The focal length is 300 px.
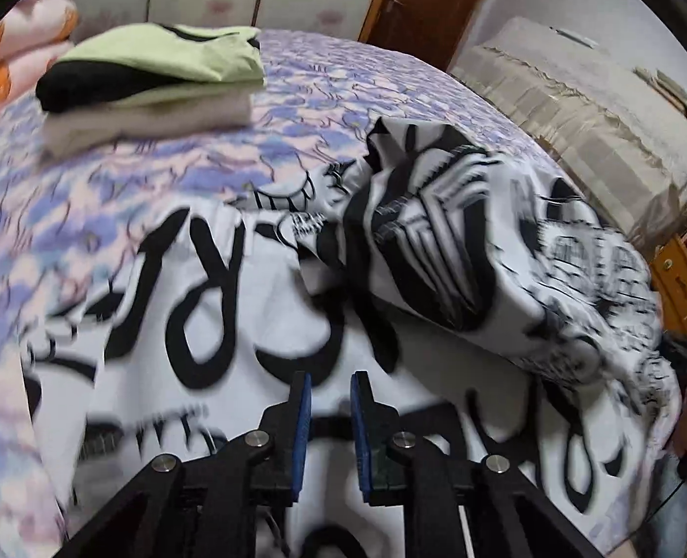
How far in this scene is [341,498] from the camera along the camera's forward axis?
10.3 cm

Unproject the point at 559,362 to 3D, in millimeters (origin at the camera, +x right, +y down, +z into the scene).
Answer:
(100, 35, 110)

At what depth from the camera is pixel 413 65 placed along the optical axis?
0.89m

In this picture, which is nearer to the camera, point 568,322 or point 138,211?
point 568,322

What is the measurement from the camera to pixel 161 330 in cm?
11.3

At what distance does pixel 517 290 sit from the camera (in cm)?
10.2

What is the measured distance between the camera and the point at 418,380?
144 mm

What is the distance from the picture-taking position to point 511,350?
0.389 ft

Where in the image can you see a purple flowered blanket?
[8,192]

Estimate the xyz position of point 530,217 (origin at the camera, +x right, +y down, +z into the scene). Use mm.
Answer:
(96, -33, 133)

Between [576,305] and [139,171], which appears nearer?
[576,305]

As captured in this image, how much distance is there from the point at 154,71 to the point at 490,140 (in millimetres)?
577

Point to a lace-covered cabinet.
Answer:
(575, 118)

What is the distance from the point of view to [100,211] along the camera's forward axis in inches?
6.80

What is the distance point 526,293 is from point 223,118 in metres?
0.31

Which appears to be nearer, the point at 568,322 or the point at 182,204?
the point at 568,322

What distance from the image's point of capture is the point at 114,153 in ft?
0.72

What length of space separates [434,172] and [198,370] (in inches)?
5.49

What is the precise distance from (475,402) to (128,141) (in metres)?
0.37
